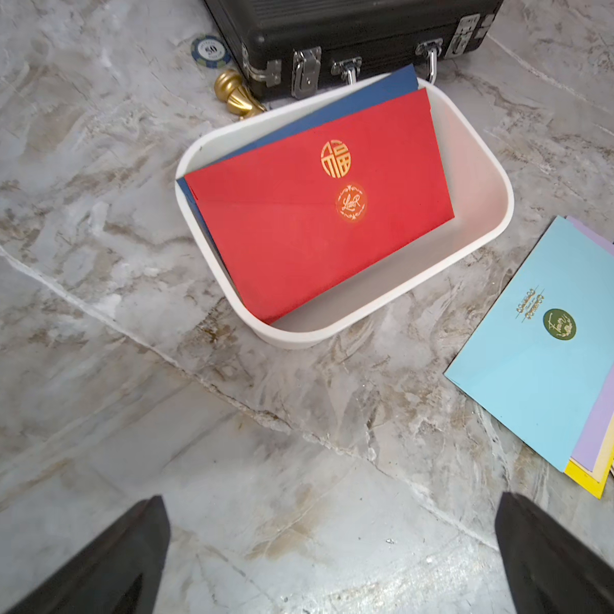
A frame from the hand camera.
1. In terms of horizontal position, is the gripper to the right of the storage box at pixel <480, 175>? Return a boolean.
False
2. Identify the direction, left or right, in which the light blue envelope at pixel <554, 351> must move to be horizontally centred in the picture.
Left.
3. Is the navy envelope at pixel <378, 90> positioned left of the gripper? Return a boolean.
False
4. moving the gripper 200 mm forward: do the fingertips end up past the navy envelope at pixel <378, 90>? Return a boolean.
False
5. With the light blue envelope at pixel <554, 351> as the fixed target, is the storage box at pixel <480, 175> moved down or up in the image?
Down.
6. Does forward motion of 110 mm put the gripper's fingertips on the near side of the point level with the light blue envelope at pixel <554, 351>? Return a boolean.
True
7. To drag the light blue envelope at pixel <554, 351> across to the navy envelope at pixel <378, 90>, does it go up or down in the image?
Up.
